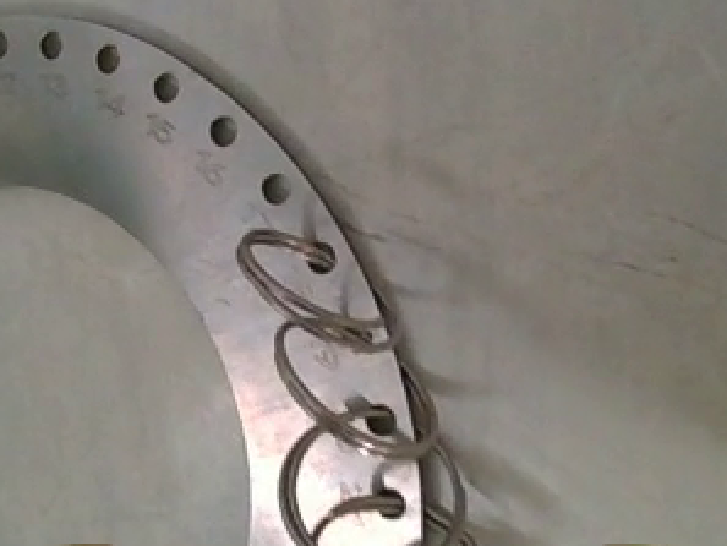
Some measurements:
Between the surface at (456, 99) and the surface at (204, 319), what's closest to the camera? The surface at (456, 99) is nearer the lens.
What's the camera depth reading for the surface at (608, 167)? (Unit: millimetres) Maybe 112 millimetres.
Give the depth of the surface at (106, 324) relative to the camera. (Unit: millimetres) Estimated at 151 millimetres.
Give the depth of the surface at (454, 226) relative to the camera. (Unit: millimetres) The camera is 122 millimetres from the surface at (454, 226).
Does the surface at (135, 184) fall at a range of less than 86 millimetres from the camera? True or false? false
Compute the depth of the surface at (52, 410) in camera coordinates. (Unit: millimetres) Maybe 160 millimetres.
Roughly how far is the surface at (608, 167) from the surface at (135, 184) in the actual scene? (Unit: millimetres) Around 71 millimetres, point to point.
